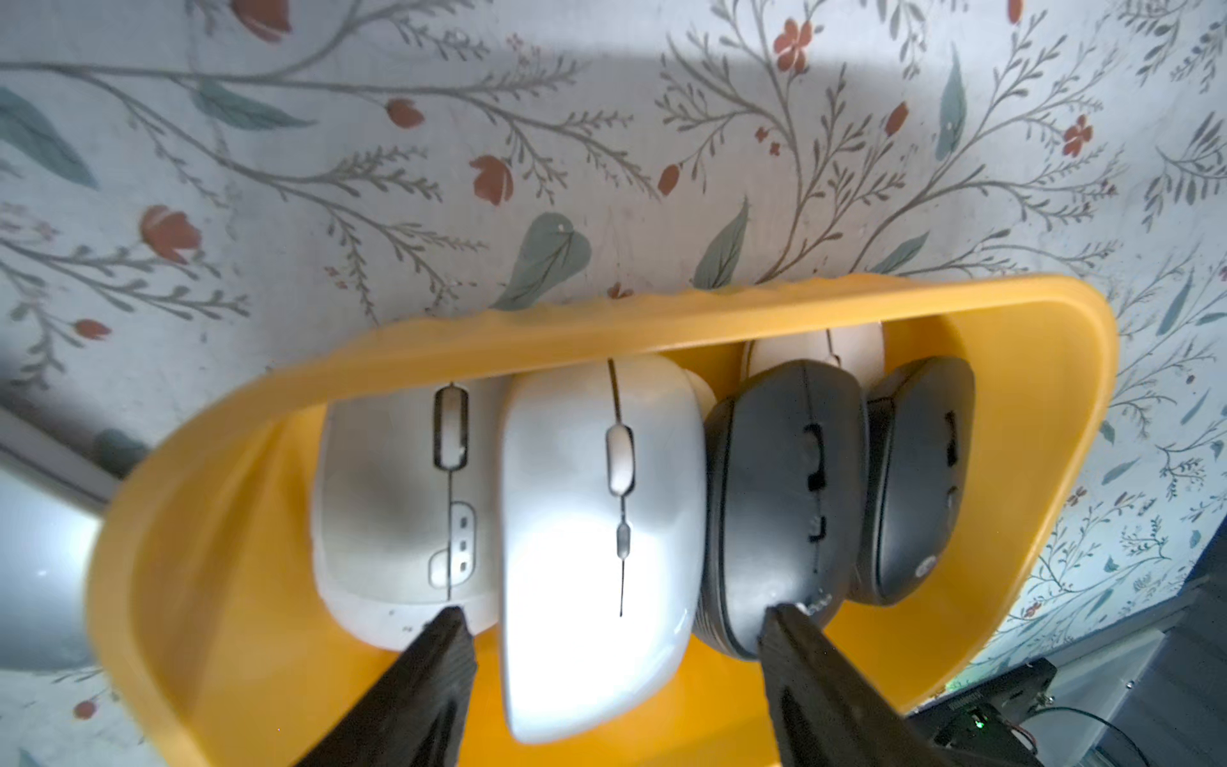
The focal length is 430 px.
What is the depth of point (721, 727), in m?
0.15
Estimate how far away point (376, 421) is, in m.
0.10
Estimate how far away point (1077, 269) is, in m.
0.20
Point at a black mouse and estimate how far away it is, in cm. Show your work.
Pixel: (922, 403)
Opposite edges: (904, 597), (923, 359)
Span in pixels = sqrt((923 - 904)**2 + (597 - 359)**2) = 239 px
True span ~ 8.0 cm
Distance = focal length * true span / span in pixels = 430 * 8.0 / 239 = 14.4 cm
